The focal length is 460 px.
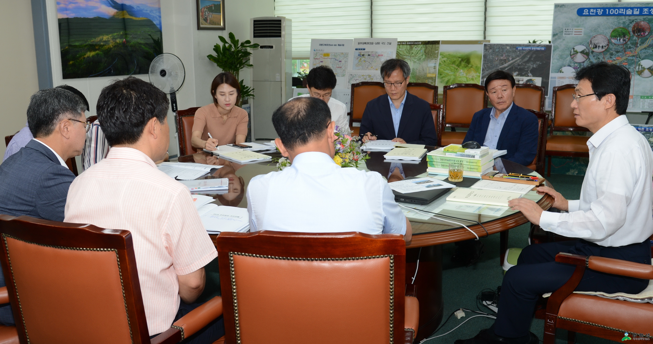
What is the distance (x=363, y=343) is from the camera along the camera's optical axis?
1107mm

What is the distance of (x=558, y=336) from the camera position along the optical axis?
2264 mm

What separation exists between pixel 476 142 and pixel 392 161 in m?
0.52

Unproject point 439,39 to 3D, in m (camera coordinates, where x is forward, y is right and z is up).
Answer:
(6.86, 1.68, 1.97)

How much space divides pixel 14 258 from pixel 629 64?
584cm

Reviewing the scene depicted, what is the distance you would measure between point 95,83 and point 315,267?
4961mm

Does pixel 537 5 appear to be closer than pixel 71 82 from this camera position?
No

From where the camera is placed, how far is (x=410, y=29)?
7023 mm

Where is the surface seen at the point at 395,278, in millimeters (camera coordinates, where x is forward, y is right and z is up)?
(1062, 157, -244)

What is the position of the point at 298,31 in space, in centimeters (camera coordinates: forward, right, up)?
(775, -46, 235)

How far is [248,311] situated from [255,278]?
102 mm

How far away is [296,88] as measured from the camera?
727 cm

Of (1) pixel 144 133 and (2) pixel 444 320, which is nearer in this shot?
(1) pixel 144 133

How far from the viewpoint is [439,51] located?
5.97 meters

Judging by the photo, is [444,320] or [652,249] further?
[444,320]

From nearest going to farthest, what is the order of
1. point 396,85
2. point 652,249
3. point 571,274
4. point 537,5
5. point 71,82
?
point 571,274, point 652,249, point 396,85, point 71,82, point 537,5

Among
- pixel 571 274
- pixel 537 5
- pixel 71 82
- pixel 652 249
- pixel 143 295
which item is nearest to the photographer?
pixel 143 295

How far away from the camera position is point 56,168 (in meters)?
1.63

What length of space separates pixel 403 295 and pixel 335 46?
5.70 metres

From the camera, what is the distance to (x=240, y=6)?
23.4ft

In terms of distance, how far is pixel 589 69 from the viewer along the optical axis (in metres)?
1.94

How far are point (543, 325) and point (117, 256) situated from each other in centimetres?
212

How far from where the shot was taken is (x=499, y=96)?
3.28 m
